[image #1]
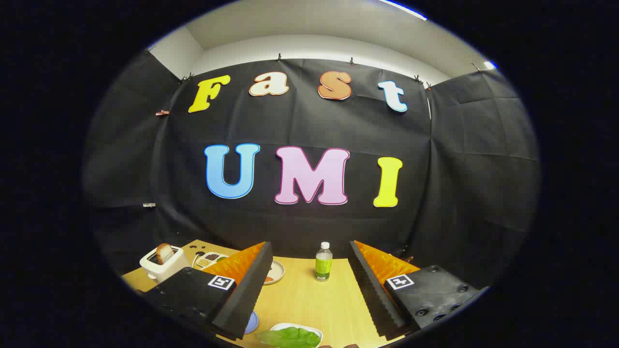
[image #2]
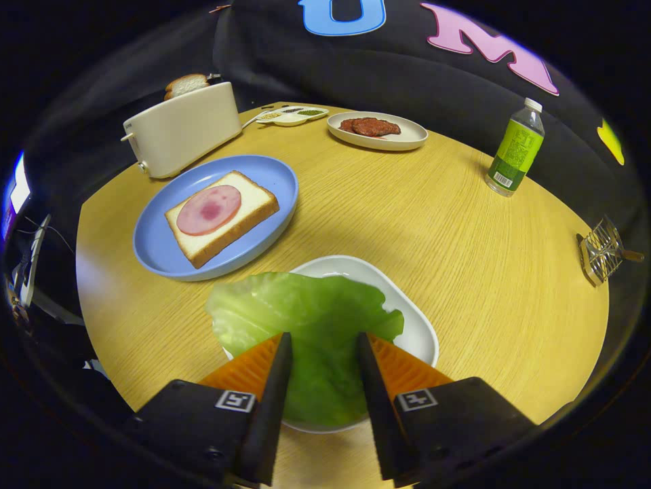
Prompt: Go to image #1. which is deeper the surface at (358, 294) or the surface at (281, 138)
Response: the surface at (281, 138)

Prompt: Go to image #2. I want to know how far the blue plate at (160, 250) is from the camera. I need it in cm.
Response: ~20.5 centimeters

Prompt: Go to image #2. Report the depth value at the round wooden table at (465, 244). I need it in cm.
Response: ~21.3 centimeters

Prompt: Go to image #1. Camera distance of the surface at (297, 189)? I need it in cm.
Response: ~72.1 centimeters

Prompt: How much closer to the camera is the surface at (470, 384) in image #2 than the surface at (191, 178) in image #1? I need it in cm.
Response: 64.2 centimeters

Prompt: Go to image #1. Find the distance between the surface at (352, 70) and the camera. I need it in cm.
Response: ~72.1 centimeters

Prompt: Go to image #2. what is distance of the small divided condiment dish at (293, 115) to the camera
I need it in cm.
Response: ~45.1 centimeters

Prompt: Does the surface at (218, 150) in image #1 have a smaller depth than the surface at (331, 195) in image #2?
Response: no

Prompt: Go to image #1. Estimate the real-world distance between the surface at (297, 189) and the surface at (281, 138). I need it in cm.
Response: ~28.6 centimeters

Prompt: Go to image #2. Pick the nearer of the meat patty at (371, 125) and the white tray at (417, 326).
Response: the white tray

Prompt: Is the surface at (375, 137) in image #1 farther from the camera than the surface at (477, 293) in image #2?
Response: yes

